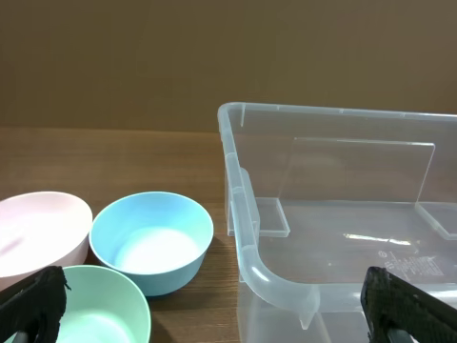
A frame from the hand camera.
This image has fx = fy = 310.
Left of the end effector or right of it, where's the blue bowl at x=152, y=228? Tell me briefly.
From what I can see, left.

Left or right of the claw is the pink cup at x=26, y=234? Tell me briefly.
That's left.

Give the along-axis distance from the fingertip plane to the blue bowl at x=152, y=228. Tell me briefly.
That'd be 224 mm.

